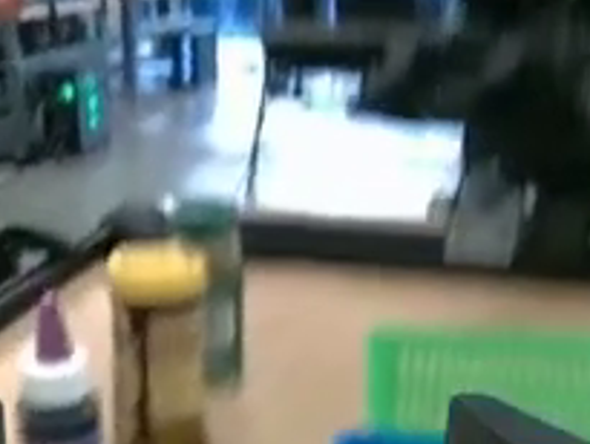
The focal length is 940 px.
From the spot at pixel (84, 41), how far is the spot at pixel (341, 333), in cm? It's about 496.9 cm.
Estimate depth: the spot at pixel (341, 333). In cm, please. Its depth is about 64.0 cm.
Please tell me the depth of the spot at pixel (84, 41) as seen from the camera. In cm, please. The depth is 531.8 cm.
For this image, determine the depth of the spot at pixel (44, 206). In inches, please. The depth is 159.1 in.
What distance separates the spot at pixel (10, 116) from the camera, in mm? The spot at pixel (10, 116) sits about 4851 mm away.
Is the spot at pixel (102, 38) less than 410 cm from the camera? no
